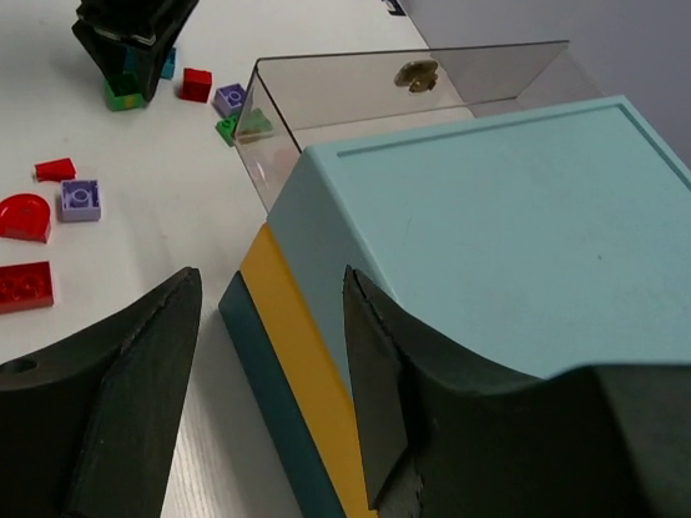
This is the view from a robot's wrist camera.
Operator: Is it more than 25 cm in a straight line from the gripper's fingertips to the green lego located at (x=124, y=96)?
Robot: yes
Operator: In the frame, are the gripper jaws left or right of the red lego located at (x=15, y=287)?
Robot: right
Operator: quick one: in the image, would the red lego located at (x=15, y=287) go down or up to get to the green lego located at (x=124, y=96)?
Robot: up
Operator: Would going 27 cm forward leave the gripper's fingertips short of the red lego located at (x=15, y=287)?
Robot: no
